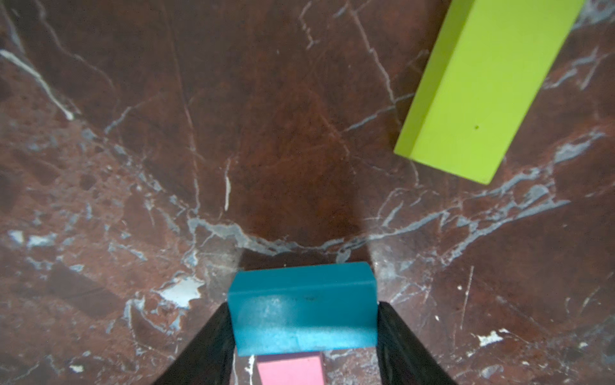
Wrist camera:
(1) In three-dimensional space, how far apart are the lime block seen at <488, 83> and the teal block seen at <301, 300> (centimetres)?
Solution: roughly 9.2 centimetres
(2) Say how much deeper point <484, 334> sits than the teal block seen at <301, 300>. (in centimetres)
Solution: roughly 2.7 centimetres
(3) camera to the lime block seen at <488, 83> distance pls
(in centimetres)
Solution: roughly 6.5 centimetres
(4) Find the depth of point <461, 107>. (in centimetres)
Solution: roughly 6.6 centimetres
